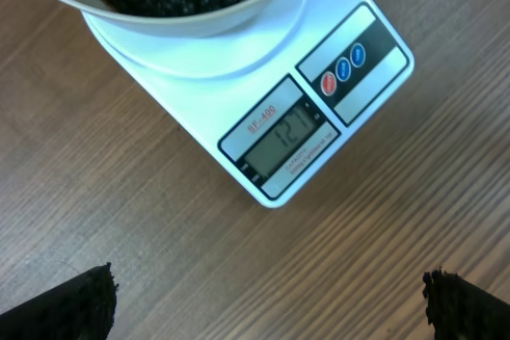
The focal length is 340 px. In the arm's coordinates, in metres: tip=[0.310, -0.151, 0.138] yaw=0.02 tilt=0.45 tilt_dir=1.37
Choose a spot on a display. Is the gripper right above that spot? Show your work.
Display: at (286, 135)
Where the gripper would land: (256, 211)
Error right in the image ~ 0.019 m
Error up in the image ~ 0.054 m
Image right, in the arm's axes = (cos(yaw), sin(yaw)) = (cos(0.02), sin(0.02)) = (1.000, 0.020)
Image up, in the arm's axes = (-sin(yaw), cos(yaw)) = (-0.020, 1.000)
Move = error right * image right + error up * image up = 0.019 * (1.000, 0.020) + 0.054 * (-0.020, 1.000) = (0.018, 0.054) m
New position = tip + move = (0.310, -0.151) + (0.018, 0.054) = (0.328, -0.097) m
Distance to move = sqrt(0.018**2 + 0.054**2) = 0.057 m
Lined up (within 0.02 m)? 0.057 >= 0.02, so no
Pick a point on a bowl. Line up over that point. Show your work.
Bowl: at (200, 25)
Where the gripper would land: (256, 211)
Error right in the image ~ -0.027 m
Error up in the image ~ 0.094 m
Image right, in the arm's axes = (cos(yaw), sin(yaw)) = (cos(0.02), sin(0.02)) = (1.000, 0.020)
Image up, in the arm's axes = (-sin(yaw), cos(yaw)) = (-0.020, 1.000)
Move = error right * image right + error up * image up = -0.027 * (1.000, 0.020) + 0.094 * (-0.020, 1.000) = (-0.029, 0.093) m
New position = tip + move = (0.310, -0.151) + (-0.029, 0.093) = (0.281, -0.058) m
Distance to move = sqrt((-0.029)**2 + 0.093**2) = 0.097 m
Lined up before moving (within 0.02 m)? 0.097 >= 0.02, so no
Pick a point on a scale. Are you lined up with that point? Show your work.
Scale: at (272, 87)
Where the gripper would land: (256, 211)
Error right in the image ~ 0.010 m
Error up in the image ~ 0.084 m
Image right, in the arm's axes = (cos(yaw), sin(yaw)) = (cos(0.02), sin(0.02)) = (1.000, 0.020)
Image up, in the arm's axes = (-sin(yaw), cos(yaw)) = (-0.020, 1.000)
Move = error right * image right + error up * image up = 0.010 * (1.000, 0.020) + 0.084 * (-0.020, 1.000) = (0.008, 0.084) m
New position = tip + move = (0.310, -0.151) + (0.008, 0.084) = (0.318, -0.067) m
Distance to move = sqrt(0.008**2 + 0.084**2) = 0.084 m
Lined up (within 0.02 m)? 0.084 >= 0.02, so no
